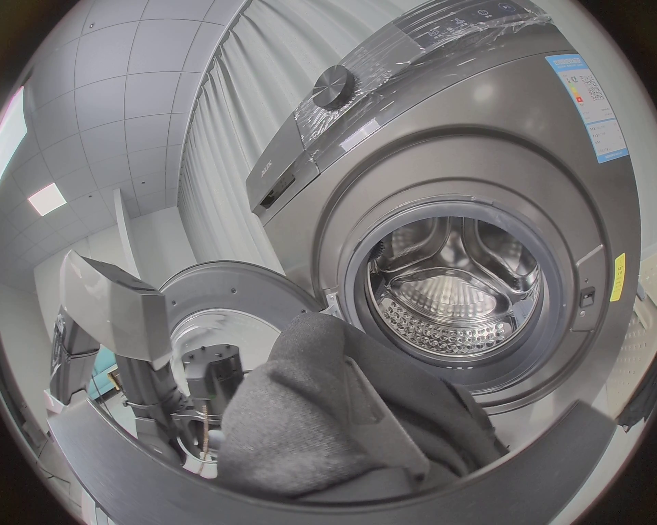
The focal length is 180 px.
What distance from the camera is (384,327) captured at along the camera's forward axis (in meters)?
0.36

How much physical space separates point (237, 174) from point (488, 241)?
1584mm

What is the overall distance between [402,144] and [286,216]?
0.733 ft

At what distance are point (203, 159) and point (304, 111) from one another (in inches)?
88.39

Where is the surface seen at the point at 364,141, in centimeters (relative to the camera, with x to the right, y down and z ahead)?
(4.1, -13.9, 17.7)

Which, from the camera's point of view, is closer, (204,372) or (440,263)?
(204,372)

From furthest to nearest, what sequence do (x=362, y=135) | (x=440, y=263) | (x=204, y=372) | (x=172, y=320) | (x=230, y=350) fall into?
(x=440, y=263)
(x=172, y=320)
(x=362, y=135)
(x=230, y=350)
(x=204, y=372)

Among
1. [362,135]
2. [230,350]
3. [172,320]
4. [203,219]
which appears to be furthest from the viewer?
[203,219]

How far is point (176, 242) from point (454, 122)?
4395 mm

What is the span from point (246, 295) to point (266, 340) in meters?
0.09

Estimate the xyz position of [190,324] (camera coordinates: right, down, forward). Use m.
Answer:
(-0.256, 0.115, 0.268)

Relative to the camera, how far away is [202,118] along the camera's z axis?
1.41 metres

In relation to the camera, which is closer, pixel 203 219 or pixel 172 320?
pixel 172 320

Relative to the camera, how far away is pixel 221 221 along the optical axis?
1731mm

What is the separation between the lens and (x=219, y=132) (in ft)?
4.11

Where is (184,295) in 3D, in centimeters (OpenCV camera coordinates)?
(-26.0, 5.9, 26.5)

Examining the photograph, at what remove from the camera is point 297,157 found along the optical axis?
0.23 m

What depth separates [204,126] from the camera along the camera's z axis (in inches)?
56.11

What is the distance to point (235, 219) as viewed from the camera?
4.941 feet

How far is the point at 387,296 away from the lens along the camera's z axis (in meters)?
0.58

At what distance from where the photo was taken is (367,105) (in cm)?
15.3

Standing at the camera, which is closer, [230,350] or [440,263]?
[230,350]
